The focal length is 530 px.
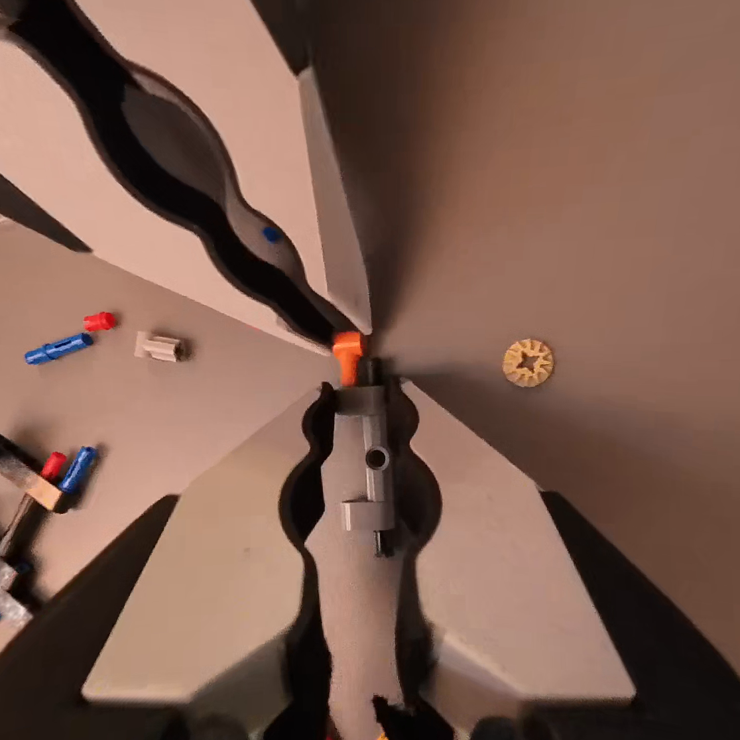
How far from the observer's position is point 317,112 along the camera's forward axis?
0.372ft

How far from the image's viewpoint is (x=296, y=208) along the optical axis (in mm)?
121

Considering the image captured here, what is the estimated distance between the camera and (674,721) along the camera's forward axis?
0.182 feet

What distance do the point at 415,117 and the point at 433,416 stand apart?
0.094 metres

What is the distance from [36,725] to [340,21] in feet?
0.613

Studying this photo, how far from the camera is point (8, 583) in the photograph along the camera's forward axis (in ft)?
0.555

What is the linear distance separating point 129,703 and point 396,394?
0.273 ft

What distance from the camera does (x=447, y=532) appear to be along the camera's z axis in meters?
0.083

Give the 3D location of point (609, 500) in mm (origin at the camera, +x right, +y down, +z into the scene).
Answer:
(62, 35, 136)

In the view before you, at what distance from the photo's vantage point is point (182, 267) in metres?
0.128

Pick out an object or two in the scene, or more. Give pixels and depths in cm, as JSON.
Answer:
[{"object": "grey lego connector", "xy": [374, 469], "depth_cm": 14.4}, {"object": "orange pin", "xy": [346, 355], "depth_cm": 15.2}, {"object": "tan gear", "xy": [527, 362], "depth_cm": 14.6}]

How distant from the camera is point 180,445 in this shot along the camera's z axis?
0.169 m

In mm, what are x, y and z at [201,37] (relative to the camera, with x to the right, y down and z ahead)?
(-30, -56, 102)

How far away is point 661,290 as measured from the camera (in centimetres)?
14.1
